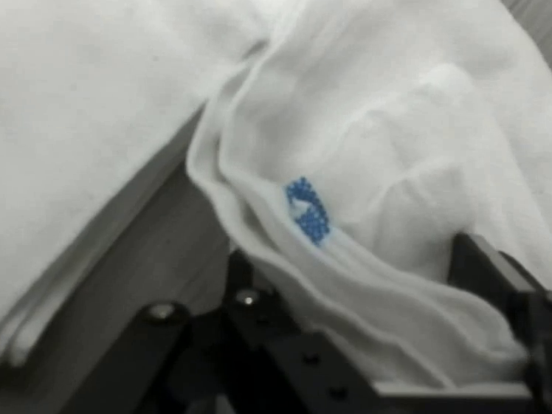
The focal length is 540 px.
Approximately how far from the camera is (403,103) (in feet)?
0.512

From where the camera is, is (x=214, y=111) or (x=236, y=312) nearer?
(x=236, y=312)

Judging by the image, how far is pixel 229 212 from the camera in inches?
5.58

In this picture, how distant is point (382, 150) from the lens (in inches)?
6.14

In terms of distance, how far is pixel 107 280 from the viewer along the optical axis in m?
0.172

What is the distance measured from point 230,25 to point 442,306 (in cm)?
9.5

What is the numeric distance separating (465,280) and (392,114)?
2.15 inches

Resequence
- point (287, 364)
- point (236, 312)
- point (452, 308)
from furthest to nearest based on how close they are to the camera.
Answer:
point (452, 308), point (236, 312), point (287, 364)

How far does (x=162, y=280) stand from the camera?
175 millimetres

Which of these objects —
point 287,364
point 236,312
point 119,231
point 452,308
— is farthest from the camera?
point 119,231

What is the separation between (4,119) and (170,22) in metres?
0.050

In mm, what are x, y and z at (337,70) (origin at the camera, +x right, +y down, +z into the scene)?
(17, -39, 153)

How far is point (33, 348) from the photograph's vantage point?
0.567ft

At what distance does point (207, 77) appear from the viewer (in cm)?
14.8

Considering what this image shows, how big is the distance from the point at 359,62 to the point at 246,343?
88 mm

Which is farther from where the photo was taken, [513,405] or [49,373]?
[49,373]

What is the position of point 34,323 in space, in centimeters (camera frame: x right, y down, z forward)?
(-6.9, 3.3, 15.4)

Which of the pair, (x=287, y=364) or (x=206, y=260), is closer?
(x=287, y=364)

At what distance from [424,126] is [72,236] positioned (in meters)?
0.104

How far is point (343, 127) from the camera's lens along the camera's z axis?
15.6 cm

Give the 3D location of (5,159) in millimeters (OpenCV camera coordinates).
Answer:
(-71, -12, 142)

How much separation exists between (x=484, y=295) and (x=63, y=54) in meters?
0.131

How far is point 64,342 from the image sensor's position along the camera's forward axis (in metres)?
0.174
